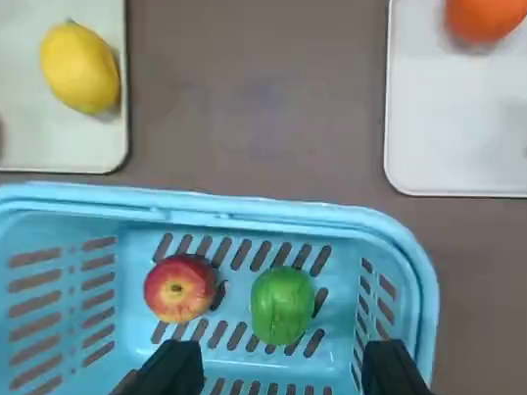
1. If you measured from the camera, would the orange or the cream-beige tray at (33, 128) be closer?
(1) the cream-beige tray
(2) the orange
(2) the orange
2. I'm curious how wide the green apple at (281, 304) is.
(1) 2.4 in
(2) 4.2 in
(1) 2.4 in
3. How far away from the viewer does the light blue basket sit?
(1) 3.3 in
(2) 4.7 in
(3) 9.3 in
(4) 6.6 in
(3) 9.3 in
